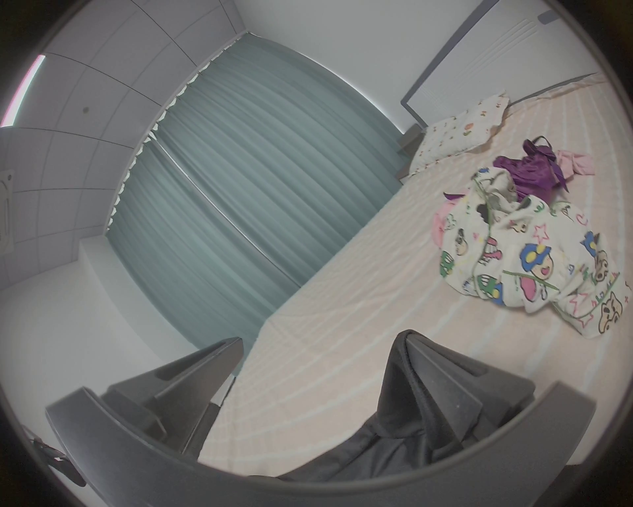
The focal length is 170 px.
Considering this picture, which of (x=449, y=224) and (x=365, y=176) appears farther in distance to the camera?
(x=365, y=176)

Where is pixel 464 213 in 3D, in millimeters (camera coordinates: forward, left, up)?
(225, -249, 68)

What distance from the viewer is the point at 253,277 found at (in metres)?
1.590

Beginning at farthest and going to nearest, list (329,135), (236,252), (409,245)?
(236,252) → (329,135) → (409,245)

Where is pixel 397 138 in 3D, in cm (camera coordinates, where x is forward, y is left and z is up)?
(132.6, -77.1, 108.8)

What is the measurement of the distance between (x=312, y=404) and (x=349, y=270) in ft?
1.792

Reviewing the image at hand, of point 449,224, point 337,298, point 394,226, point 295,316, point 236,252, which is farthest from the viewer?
point 236,252

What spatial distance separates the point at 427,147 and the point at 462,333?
1113mm

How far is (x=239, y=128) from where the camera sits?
4.238ft

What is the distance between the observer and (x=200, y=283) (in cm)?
161.6

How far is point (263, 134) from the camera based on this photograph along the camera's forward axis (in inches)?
51.60

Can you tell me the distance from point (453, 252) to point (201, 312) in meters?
2.221

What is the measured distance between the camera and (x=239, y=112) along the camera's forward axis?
4.117ft

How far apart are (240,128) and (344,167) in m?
1.043

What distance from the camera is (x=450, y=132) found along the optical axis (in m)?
0.634

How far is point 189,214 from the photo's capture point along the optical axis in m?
1.459

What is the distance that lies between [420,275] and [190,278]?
205.2 cm

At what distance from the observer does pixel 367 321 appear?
394 mm

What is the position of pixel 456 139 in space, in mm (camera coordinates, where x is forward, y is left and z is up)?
(549, -646, 522)

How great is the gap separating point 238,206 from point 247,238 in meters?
0.299

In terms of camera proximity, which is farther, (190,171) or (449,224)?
(190,171)

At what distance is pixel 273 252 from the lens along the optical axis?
1.527m
